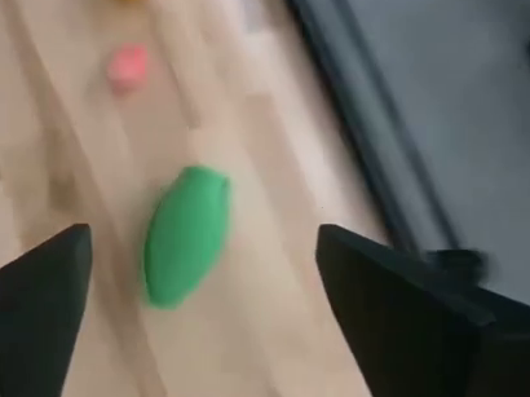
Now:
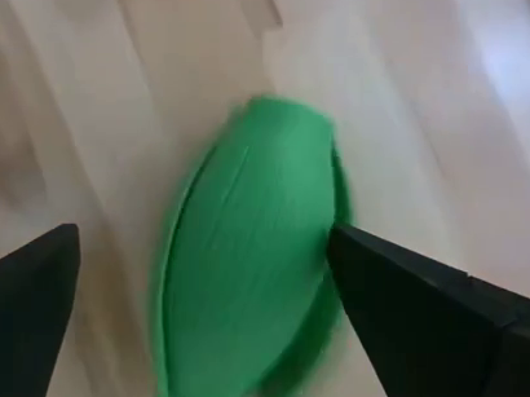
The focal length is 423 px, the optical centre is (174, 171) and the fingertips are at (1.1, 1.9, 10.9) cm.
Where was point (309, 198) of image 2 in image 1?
[219, 221]
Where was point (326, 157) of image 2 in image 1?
[225, 198]
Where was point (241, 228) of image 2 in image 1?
[187, 235]
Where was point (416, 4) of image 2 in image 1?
[263, 119]
